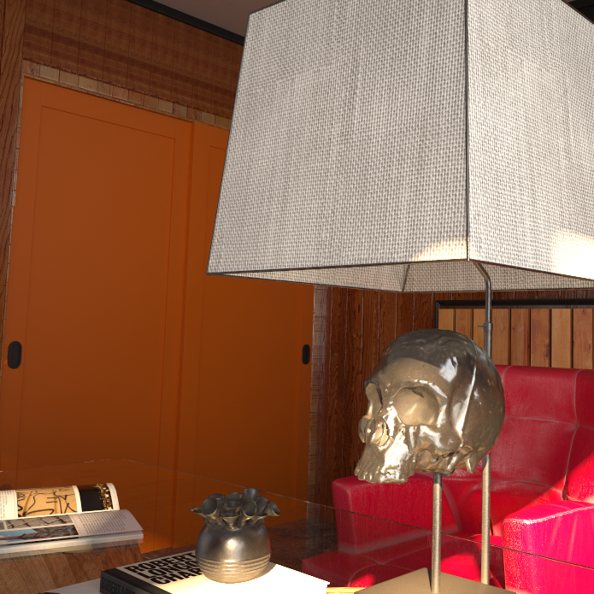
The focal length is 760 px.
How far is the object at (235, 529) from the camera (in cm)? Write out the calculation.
Edges: (235, 492), (235, 583)
True span ~ 12.5 cm
Span in the image = 583 - 492 = 91 px
Depth = focal length * true span / span in the image = 760 * 12.5 / 91 = 104.4 cm
